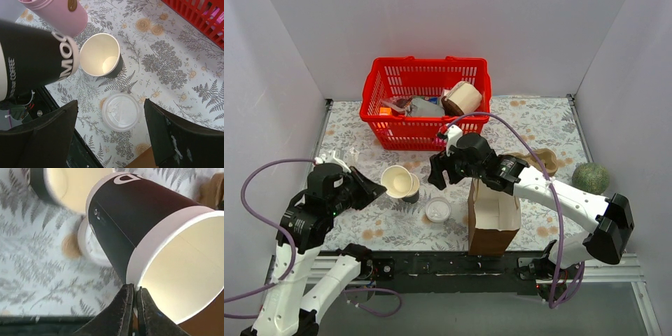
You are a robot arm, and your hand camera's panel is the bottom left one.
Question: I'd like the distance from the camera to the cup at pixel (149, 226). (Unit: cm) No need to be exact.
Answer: 14 centimeters

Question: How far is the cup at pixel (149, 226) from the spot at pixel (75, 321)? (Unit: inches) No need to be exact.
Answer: 13 inches

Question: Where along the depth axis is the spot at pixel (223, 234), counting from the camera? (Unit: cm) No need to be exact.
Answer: 17 centimeters

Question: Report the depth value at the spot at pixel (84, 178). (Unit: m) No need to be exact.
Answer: 0.35 meters

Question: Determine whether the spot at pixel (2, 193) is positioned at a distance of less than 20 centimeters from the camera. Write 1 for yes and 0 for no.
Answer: 0

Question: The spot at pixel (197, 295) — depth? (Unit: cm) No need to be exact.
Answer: 19 centimeters

